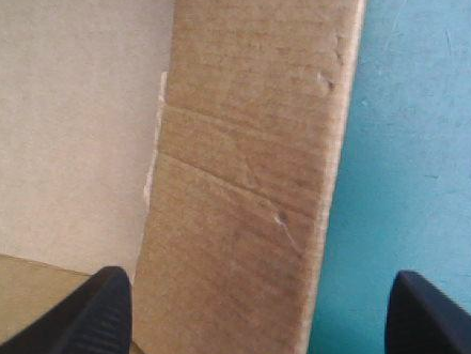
Q: What is the remaining forward travel for the fingers to reach the box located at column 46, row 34?
A: About 17.9 centimetres, forward only.
Q: In this wrist-cam shot, is the box right of the fingers? True or false?
A: false
